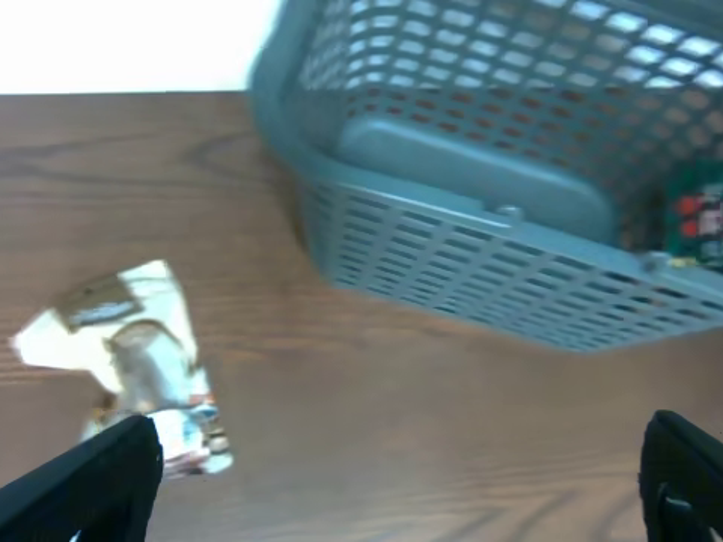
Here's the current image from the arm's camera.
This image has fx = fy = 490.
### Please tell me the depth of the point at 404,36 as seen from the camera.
20 in

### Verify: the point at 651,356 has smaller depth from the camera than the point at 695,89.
no

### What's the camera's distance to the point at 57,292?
20 in

